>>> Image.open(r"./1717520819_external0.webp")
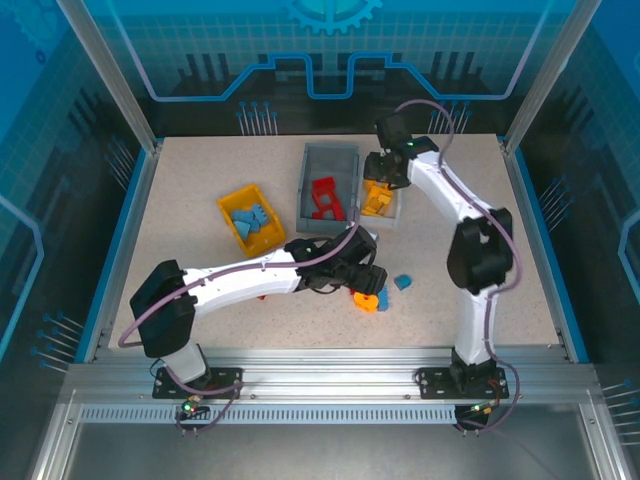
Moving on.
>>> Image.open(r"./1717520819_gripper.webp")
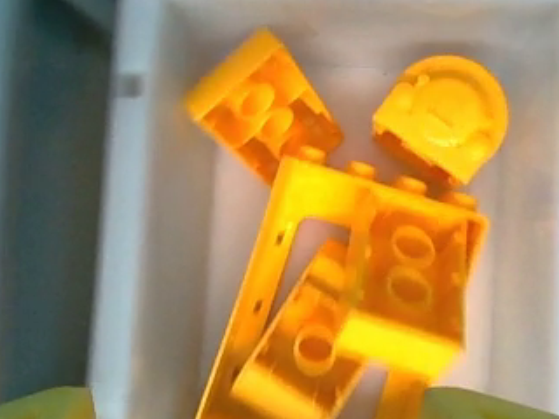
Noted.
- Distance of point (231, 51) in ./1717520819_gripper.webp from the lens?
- 19.9 cm
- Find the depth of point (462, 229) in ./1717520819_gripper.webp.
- 20.6 cm
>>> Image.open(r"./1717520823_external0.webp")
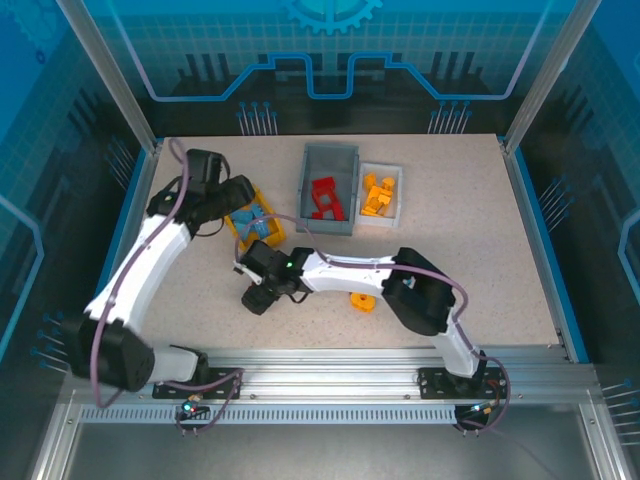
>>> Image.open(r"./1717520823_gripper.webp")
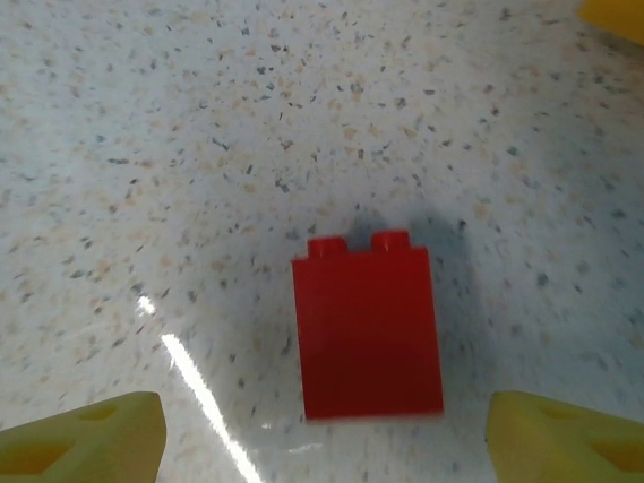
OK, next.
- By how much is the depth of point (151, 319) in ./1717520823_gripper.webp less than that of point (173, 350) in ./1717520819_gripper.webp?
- 6.5 cm
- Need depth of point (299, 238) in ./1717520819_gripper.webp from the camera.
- 23.7 cm
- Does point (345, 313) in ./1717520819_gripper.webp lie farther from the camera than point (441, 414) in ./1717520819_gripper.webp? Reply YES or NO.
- YES
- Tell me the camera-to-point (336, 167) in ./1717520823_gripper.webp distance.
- 13.6 cm
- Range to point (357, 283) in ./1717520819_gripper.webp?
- 19.2 cm
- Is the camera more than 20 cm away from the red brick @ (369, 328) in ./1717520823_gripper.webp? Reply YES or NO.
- NO
